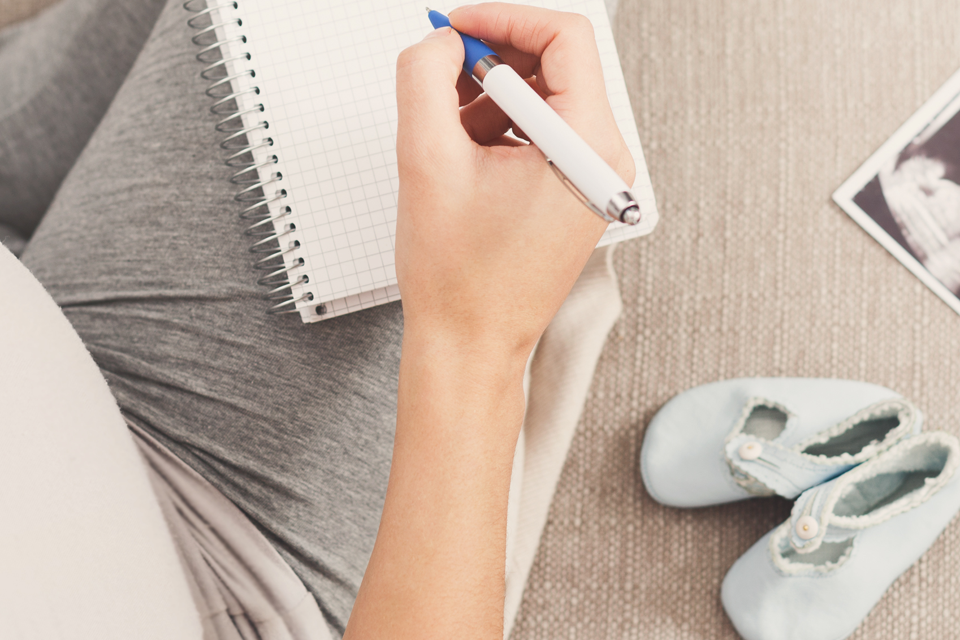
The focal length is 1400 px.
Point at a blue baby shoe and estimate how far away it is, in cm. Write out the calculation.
Position in the image: (766, 437)
Edge pixels: (641, 459), (917, 412)
Size in the image = sqrt((917 - 641)^2 + (459 - 412)^2) = 280 px
Physical size: about 12.7 cm
Depth = focal length * physical size / size in the image = 1400 * 12.7 / 280 = 63.5 cm
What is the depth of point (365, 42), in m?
0.548
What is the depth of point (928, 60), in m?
0.686
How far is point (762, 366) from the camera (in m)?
0.661
